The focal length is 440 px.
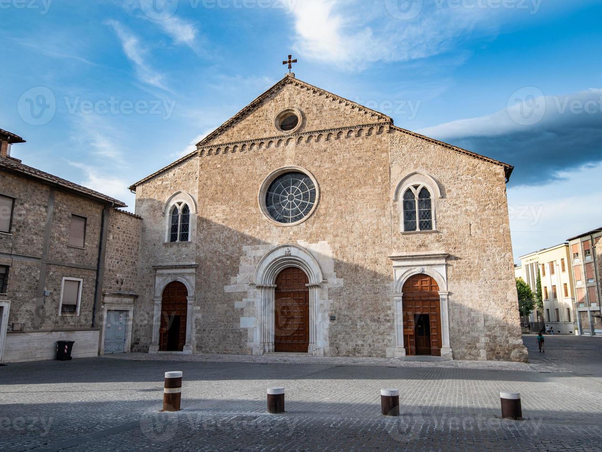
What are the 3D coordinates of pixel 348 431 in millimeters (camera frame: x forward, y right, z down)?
(6401, 692, 2965)

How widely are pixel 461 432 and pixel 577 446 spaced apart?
144cm

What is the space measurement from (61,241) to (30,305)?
9.25 feet

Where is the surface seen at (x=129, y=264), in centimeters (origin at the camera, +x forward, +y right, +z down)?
(2200, -836, 185)

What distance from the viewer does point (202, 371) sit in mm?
14018

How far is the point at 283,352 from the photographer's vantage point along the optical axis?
64.8ft

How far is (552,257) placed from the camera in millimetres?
51407

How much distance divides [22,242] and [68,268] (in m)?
2.28

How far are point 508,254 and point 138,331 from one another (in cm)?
1708

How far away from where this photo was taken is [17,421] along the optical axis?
7174 mm

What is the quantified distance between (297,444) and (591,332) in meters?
46.1

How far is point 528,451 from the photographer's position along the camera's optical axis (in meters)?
5.46

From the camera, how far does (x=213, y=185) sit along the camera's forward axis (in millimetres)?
22230

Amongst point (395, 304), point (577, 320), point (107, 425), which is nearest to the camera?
point (107, 425)

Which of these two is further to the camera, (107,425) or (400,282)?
(400,282)

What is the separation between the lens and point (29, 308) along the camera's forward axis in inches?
672

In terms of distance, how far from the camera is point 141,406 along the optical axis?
8.40 meters

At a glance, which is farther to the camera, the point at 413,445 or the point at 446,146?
the point at 446,146

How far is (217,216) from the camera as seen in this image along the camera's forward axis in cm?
2177

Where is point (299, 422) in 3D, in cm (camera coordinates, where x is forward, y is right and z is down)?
(701, -2, 308)

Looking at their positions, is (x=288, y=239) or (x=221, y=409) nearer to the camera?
(x=221, y=409)

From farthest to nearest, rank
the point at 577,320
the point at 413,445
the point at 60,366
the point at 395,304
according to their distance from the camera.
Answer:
the point at 577,320
the point at 395,304
the point at 60,366
the point at 413,445

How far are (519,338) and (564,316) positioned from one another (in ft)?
129
